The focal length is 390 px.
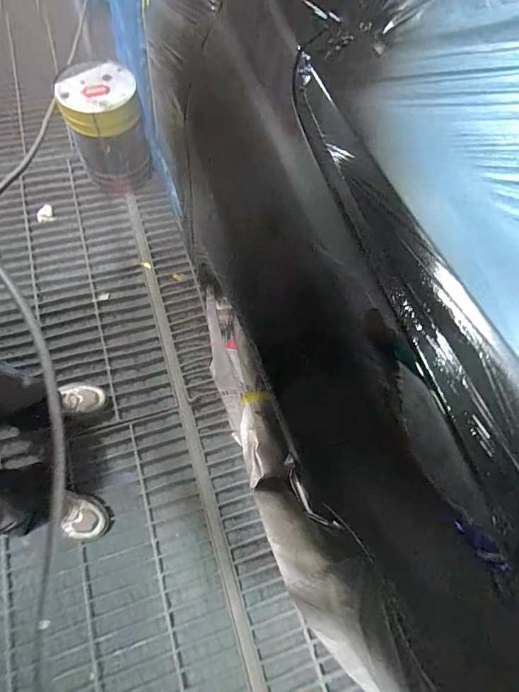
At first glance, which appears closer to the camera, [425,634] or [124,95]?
[425,634]

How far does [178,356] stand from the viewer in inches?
51.68

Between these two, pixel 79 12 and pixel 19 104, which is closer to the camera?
pixel 19 104

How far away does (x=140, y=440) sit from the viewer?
119.1 cm

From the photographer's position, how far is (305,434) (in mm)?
587

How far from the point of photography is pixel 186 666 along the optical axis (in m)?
0.950

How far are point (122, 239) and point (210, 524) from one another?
1.029 m

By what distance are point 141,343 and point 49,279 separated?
39.0 cm

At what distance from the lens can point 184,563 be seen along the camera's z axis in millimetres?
1053

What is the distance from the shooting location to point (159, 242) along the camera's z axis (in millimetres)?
1469

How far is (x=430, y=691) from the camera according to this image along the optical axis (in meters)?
0.460

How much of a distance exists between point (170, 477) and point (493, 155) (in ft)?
3.507

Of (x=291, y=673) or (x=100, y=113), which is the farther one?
(x=100, y=113)

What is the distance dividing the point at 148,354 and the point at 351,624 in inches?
37.28

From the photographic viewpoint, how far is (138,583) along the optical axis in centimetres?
101.6

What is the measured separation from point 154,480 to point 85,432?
0.251 meters

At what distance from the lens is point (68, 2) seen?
1.905m

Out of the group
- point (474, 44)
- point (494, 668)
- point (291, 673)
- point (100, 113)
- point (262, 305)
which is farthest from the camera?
point (100, 113)

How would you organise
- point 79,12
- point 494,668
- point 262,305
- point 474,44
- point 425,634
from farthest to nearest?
1. point 79,12
2. point 262,305
3. point 474,44
4. point 425,634
5. point 494,668

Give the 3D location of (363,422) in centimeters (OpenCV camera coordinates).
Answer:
(13.7, 10.1, 51.8)

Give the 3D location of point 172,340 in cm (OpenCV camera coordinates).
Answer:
(-29.3, -1.8, 133.3)

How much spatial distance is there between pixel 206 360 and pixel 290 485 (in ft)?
2.576

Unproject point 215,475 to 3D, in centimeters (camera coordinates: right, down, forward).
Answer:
(-13.1, 38.1, 116.6)
